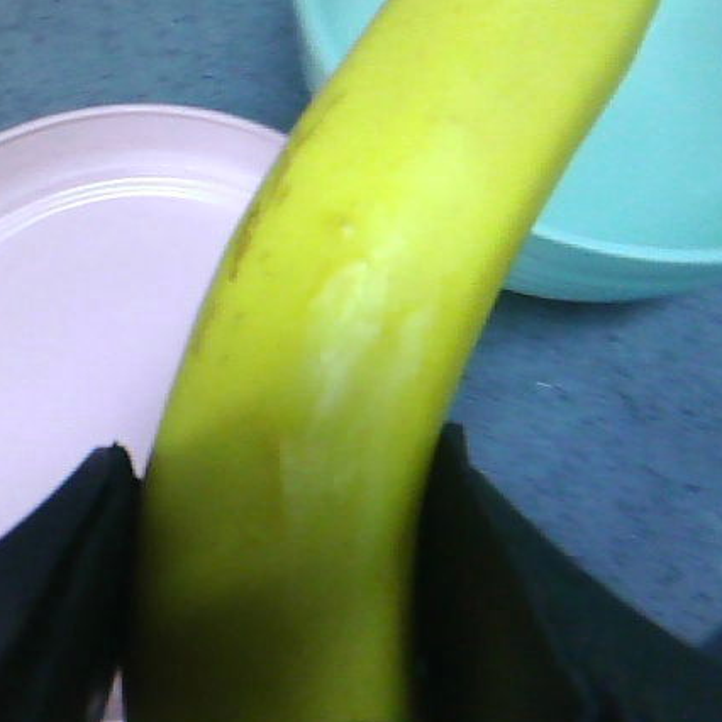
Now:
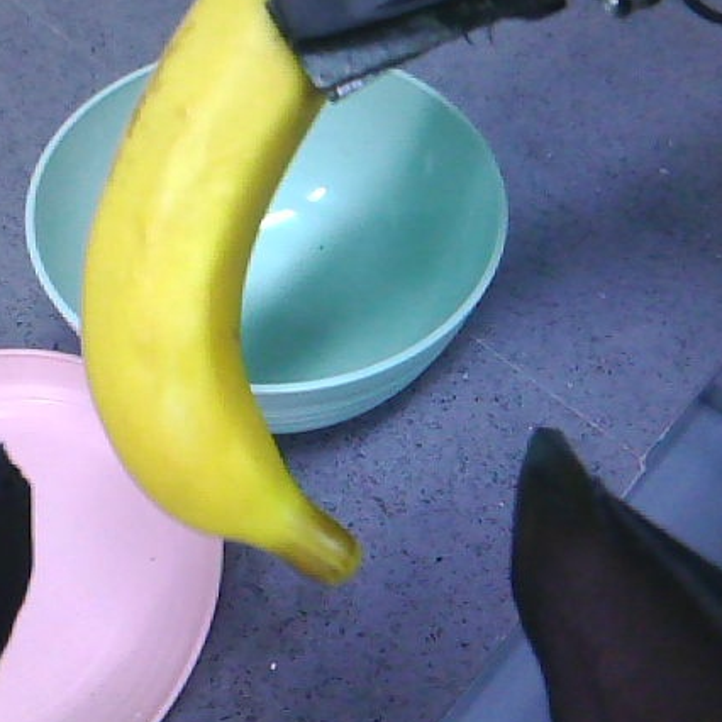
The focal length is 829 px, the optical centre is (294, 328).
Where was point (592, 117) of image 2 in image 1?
out of view
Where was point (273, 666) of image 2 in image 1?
hidden
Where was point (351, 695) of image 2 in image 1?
hidden
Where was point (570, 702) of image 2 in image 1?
on the gripper
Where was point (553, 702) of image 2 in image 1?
on the gripper
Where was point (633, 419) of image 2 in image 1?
out of view
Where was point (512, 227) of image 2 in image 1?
out of view
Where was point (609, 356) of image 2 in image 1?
out of view
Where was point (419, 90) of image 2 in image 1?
out of view
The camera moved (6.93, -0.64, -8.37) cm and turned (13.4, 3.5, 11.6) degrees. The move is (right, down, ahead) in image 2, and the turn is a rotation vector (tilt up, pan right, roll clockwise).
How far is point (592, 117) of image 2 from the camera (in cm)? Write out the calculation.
Same point in image 1: out of view, so can't triangulate
Depth by eye ≈ 51.7 cm
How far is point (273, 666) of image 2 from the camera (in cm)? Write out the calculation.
Same point in image 1: hidden, so can't triangulate
Depth by eye ≈ 32.5 cm
